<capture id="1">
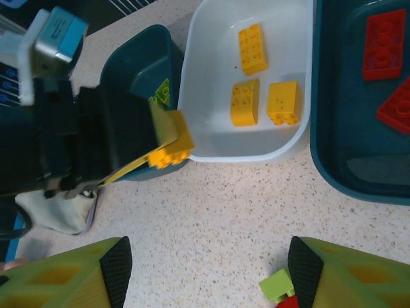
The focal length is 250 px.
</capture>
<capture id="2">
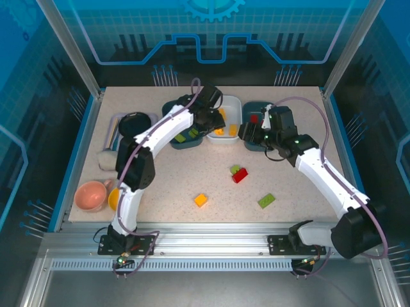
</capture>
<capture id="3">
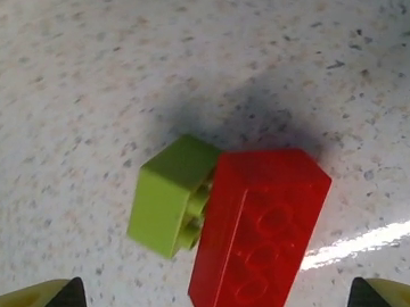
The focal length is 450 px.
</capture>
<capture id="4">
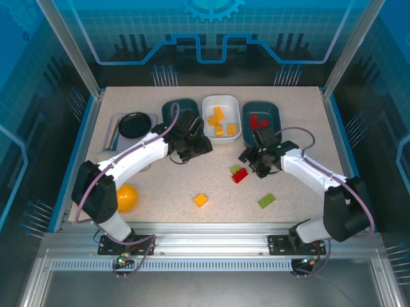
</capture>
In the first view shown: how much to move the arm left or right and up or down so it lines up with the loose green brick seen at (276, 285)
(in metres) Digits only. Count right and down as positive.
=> (0.067, 0.148)
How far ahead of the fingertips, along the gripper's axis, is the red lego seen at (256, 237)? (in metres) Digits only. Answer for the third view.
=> 0.045
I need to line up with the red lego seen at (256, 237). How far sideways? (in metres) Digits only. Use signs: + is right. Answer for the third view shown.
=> 0.013
